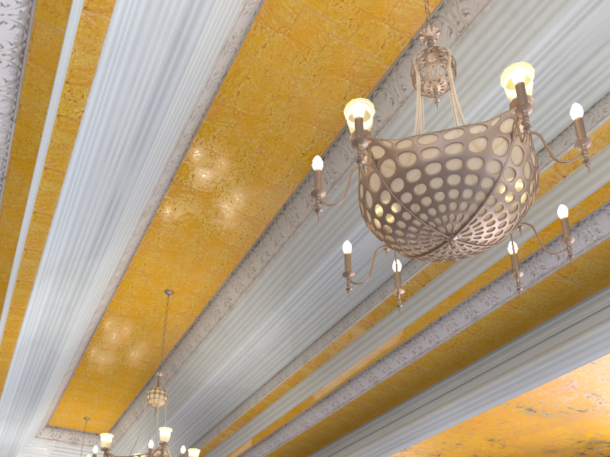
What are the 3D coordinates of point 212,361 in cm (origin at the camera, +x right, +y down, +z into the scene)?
(-101, 143, 678)

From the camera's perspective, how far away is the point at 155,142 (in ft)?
14.1

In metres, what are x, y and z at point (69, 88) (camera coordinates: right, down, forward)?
(-1.19, -0.67, 3.51)

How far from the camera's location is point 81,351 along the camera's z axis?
730 centimetres

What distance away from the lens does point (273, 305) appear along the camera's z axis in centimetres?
580

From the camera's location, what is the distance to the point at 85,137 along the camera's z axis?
407cm

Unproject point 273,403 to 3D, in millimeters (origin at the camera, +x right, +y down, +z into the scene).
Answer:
(-350, 1856, 6582)

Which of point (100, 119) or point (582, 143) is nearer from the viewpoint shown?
point (582, 143)

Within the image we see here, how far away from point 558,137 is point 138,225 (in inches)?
128

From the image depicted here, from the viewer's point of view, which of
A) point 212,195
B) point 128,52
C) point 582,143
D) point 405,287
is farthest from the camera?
point 212,195

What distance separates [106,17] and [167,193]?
2237mm

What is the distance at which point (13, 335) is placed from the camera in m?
5.51

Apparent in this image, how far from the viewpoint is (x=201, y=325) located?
6796 mm

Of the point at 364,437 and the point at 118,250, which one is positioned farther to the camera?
the point at 364,437

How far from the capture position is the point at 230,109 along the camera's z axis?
4713 millimetres

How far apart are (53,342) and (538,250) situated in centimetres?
469

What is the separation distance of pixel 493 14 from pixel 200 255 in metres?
3.23

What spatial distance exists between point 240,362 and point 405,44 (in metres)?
3.64

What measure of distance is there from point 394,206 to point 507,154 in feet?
1.39

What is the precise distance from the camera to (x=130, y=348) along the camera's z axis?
7.41m

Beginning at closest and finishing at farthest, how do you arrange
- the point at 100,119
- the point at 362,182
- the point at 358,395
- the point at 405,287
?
the point at 362,182 < the point at 100,119 < the point at 405,287 < the point at 358,395

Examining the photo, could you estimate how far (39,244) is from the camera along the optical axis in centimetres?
451

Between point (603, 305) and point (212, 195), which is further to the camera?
point (212, 195)
